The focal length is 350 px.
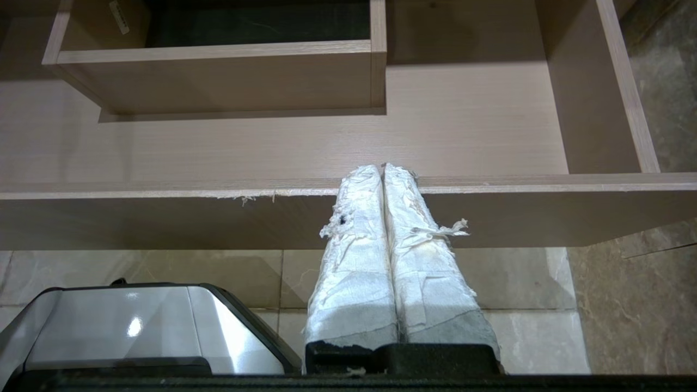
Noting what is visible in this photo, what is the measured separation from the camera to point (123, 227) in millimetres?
347

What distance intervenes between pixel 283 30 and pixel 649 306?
26.01 inches

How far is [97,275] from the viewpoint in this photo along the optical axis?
0.66m

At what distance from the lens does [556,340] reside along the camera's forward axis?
0.58m

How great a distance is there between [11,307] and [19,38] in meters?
0.48

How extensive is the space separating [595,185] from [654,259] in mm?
299

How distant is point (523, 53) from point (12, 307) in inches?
38.56

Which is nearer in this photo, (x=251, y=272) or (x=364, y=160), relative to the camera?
(x=364, y=160)

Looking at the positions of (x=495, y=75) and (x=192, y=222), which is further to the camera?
(x=495, y=75)

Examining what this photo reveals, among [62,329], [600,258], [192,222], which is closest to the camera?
[192,222]

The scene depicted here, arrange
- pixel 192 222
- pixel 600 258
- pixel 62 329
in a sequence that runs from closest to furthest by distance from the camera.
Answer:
1. pixel 192 222
2. pixel 62 329
3. pixel 600 258

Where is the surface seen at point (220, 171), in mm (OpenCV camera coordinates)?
(-177, -38, 466)

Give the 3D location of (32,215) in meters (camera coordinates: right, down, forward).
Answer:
(-0.291, 0.014, 0.315)

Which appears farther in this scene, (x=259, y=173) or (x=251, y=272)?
(x=251, y=272)

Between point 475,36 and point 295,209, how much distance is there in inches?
15.77

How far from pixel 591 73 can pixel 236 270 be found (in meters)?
0.61

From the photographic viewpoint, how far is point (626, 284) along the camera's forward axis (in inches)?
19.49

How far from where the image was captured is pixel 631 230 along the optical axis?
348 mm

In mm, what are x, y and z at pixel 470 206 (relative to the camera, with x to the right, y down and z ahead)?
(94, 5, 278)

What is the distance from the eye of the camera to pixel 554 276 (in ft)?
2.01

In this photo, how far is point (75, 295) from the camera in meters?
0.44

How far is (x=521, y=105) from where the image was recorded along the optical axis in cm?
46.7

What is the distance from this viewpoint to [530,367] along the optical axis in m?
0.58
